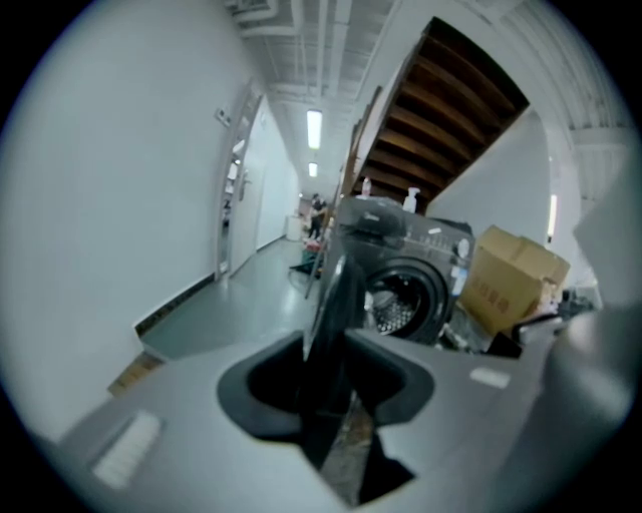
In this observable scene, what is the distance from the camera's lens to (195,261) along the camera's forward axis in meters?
1.014

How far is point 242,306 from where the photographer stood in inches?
43.71

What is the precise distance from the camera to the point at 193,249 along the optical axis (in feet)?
3.185

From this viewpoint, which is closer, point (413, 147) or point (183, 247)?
point (183, 247)

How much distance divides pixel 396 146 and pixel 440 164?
2.002ft

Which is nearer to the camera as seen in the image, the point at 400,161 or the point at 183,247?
the point at 183,247

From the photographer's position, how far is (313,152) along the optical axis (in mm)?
3178

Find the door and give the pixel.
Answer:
(337, 286)

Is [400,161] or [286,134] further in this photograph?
[286,134]

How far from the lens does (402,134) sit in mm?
1251

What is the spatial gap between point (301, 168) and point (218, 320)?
4.202 meters

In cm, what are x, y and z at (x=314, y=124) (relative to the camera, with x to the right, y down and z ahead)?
(-12.0, -202.2, 184.6)

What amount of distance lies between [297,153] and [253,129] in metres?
2.561

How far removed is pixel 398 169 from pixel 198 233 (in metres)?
2.236

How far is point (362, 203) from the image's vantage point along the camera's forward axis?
449 millimetres

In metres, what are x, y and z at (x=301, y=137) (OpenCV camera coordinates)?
(-0.435, -2.497, 2.630)

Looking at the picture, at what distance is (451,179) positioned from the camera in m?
1.494

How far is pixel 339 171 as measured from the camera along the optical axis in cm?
394.2
